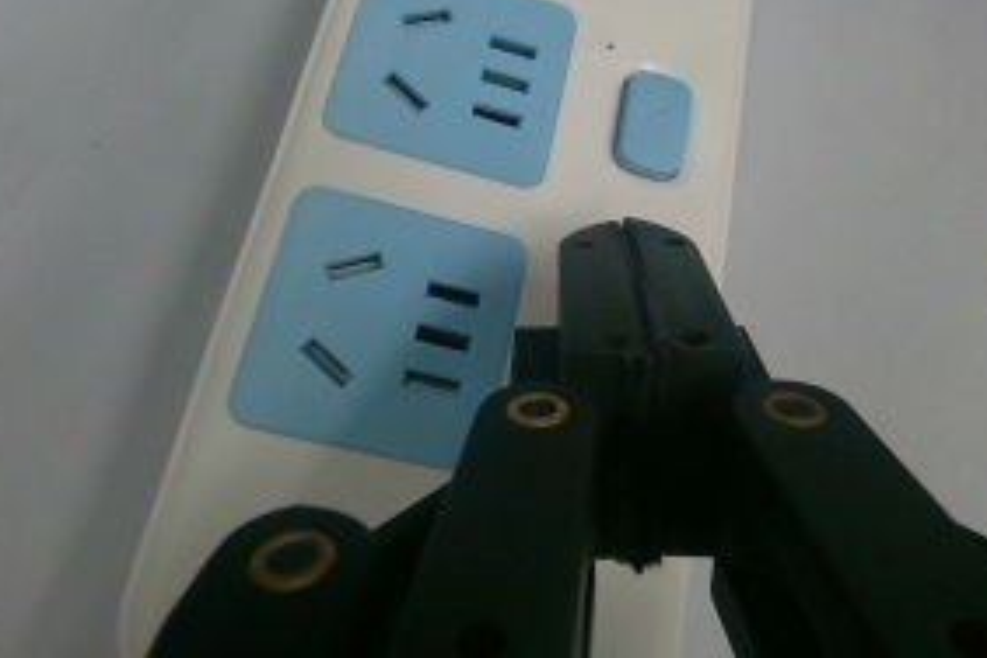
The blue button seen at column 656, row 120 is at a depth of 125 mm.
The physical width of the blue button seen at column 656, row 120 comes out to 11 mm.
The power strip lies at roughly 121 mm from the camera.
